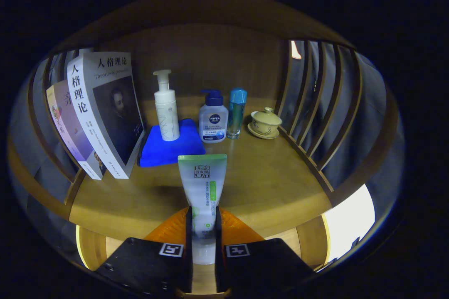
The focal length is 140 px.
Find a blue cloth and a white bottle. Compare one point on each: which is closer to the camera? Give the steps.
Blue cloth: at (160, 153), depth ≈ 25.4 cm
White bottle: at (164, 96), depth ≈ 22.4 cm
Comparison: 22.4 < 25.4
Closer: white bottle
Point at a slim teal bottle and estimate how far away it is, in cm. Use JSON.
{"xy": [238, 94], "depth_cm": 23.9}
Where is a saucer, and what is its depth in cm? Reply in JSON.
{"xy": [273, 135], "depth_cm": 31.9}
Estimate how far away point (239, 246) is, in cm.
6.2
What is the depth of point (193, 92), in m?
0.317
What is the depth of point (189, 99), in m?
0.330
